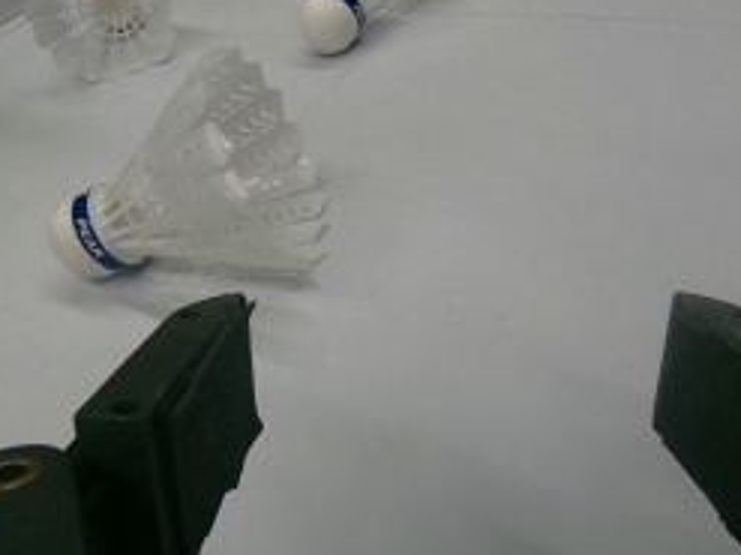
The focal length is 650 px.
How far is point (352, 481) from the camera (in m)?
0.14
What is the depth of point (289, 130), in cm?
19.6
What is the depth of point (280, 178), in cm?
19.9
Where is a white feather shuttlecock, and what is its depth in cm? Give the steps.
Location: (211, 202)
Opposite edges: (184, 83), (190, 260)
Size in the image = sqrt((190 - 184)^2 + (260 - 83)^2) = 177 px
Physical size: about 4.6 cm
Depth = focal length * physical size / size in the image = 650 * 4.6 / 177 = 16.9 cm
